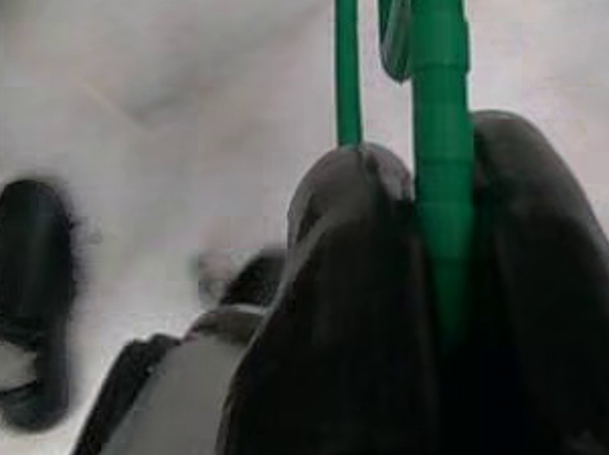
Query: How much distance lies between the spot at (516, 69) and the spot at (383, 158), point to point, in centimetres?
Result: approx 54.4 centimetres
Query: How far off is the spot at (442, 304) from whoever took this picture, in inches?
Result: That's 2.7 inches.
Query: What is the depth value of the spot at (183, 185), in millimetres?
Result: Its depth is about 620 millimetres.
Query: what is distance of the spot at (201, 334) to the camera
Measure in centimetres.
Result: Depth: 34.8 centimetres.
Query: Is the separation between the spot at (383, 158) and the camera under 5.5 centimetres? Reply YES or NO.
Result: NO.
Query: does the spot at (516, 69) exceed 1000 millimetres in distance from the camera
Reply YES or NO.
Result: NO.
